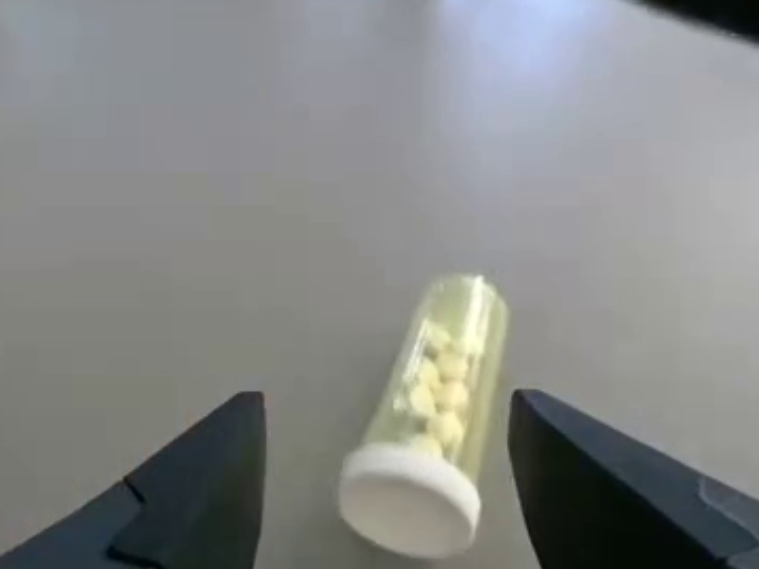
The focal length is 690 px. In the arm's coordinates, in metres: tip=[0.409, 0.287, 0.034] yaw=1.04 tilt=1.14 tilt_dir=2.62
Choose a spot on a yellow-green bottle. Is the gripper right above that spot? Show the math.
Yellow-green bottle: pixel (430, 419)
Spot straight below the gripper: (395, 501)
Error right in the picture: about 0.007 m
Error up in the picture: about 0.017 m
Picture right, in the arm's axes = (cos(yaw), sin(yaw)) = (cos(1.04), sin(1.04)) = (0.506, 0.862)
Picture up, in the arm's axes = (-sin(yaw), cos(yaw)) = (-0.862, 0.506)
Move = error right * picture right + error up * picture up = 0.007 * (0.506, 0.862) + 0.017 * (-0.862, 0.506) = (-0.011, 0.015) m
Target = tip + move = (0.409, 0.287) + (-0.011, 0.015) = (0.398, 0.302) m
Distance to move = sqrt((-0.011)^2 + 0.015^2) = 0.019 m
Lined up (within 0.02 m)? 0.019 < 0.02, so yes
